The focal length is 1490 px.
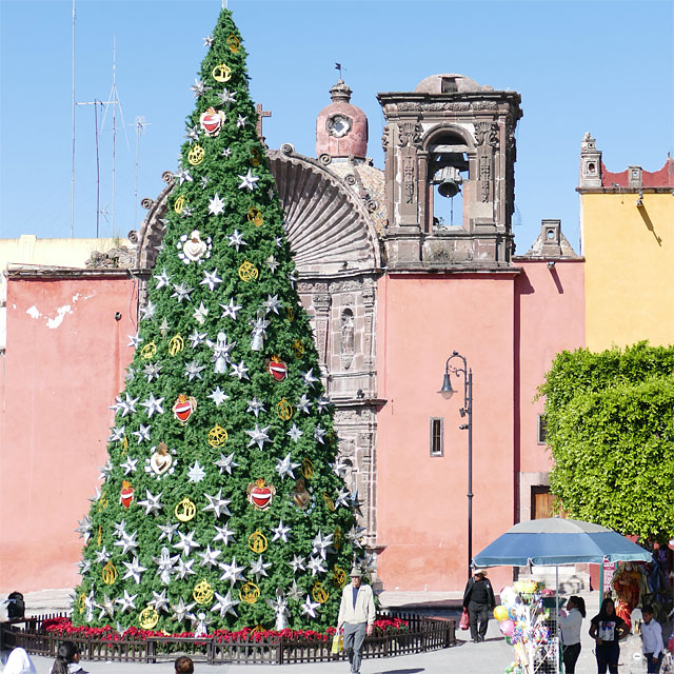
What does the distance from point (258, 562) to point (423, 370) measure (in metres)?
14.7

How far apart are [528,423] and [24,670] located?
21.4m

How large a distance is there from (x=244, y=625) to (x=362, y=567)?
1.98 m

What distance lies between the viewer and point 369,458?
3300 cm

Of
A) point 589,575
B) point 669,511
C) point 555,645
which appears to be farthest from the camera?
point 589,575

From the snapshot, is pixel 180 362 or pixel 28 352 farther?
pixel 28 352

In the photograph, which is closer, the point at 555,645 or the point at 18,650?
the point at 18,650

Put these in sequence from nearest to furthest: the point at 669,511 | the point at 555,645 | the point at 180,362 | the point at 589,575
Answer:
the point at 555,645
the point at 180,362
the point at 669,511
the point at 589,575

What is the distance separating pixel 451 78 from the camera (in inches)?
1332

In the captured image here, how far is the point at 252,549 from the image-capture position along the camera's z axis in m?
18.8

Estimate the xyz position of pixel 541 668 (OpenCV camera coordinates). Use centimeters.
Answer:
(223, 360, 1622)

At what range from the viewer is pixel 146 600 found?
18.9m

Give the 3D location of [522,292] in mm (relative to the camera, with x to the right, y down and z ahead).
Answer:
(4143, -998, 33219)

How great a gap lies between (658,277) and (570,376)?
18.6 feet

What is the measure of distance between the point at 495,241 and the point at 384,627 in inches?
573

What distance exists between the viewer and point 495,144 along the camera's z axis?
33.3 meters

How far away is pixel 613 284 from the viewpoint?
108 feet

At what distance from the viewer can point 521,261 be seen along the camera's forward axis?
33.3 metres

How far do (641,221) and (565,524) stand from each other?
16.5 meters

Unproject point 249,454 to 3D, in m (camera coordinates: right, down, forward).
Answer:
(-1.13, 1.51, 19.22)

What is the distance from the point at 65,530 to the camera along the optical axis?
110 ft

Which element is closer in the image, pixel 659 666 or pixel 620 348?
pixel 659 666

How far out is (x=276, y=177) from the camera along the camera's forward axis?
33781mm
